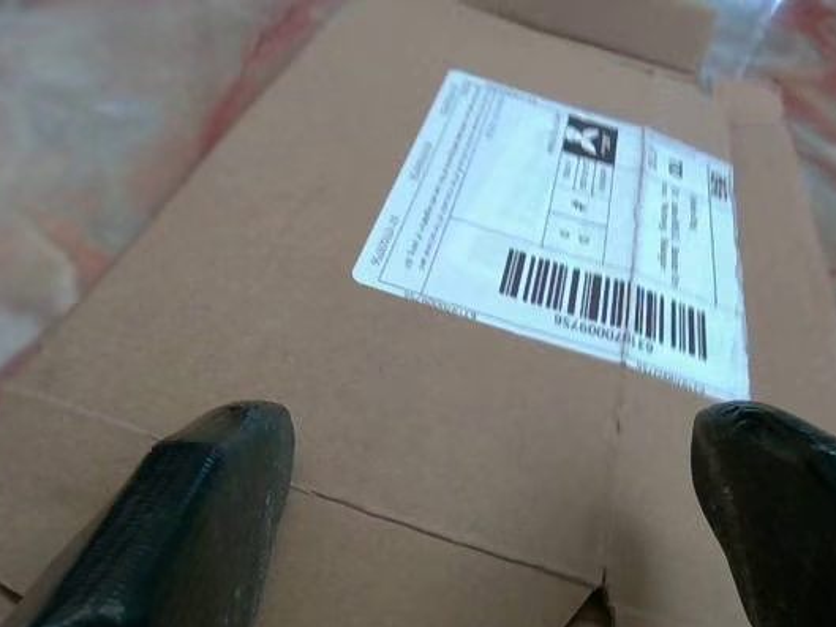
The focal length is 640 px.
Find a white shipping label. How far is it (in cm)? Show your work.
Pixel: (560, 225)
Opposite edges: (401, 173), (740, 281)
Span in pixels = √((740 - 401)² + (281 - 173)²) = 356 px
Actual span ≈ 9.3 cm
Depth = focal length × actual span / span in pixels = 640 × 9.3 / 356 = 16.7 cm
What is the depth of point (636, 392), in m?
0.133
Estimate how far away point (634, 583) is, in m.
0.106
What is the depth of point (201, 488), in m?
0.067
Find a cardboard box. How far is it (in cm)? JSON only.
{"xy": [493, 477], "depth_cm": 11.4}
